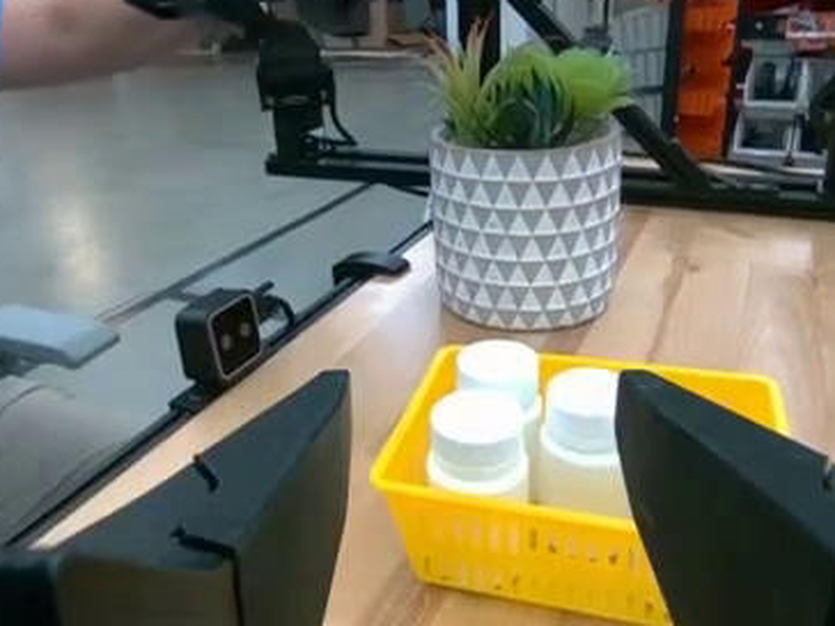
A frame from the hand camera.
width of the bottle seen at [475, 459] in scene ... 1.4 inches
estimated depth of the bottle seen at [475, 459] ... 11.0 inches
